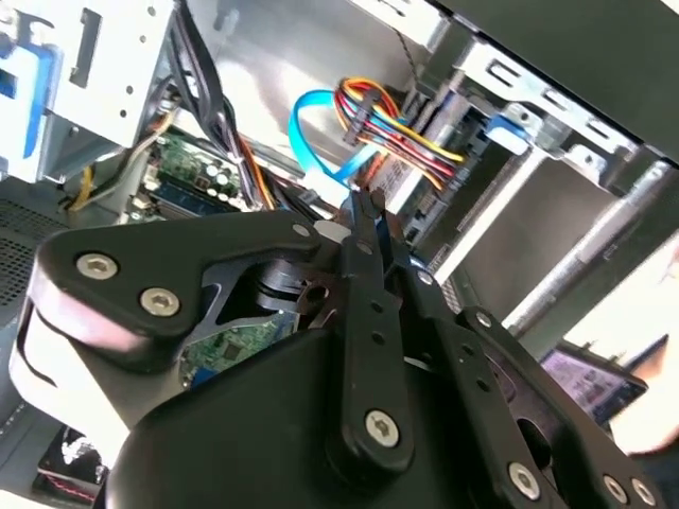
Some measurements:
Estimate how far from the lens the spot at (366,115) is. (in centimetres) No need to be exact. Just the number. 18
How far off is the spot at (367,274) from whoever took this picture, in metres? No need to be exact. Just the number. 0.11
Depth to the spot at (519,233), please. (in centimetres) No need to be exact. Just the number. 27
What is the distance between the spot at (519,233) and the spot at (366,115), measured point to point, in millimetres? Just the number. 146
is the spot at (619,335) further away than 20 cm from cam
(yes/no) Yes
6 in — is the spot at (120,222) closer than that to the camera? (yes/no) No
